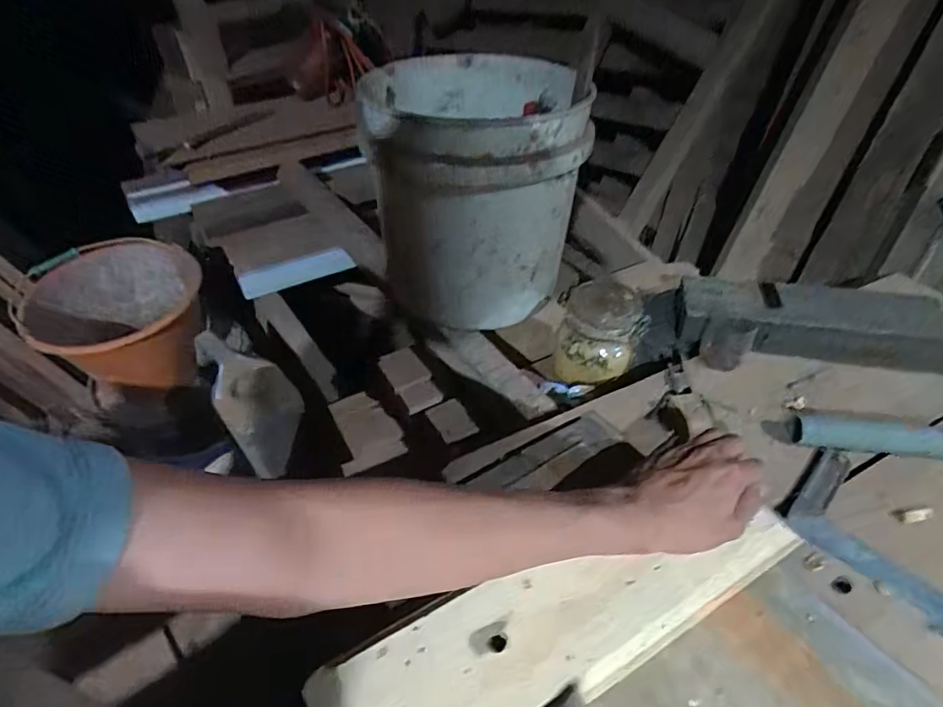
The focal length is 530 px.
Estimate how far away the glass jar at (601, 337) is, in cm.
71.3
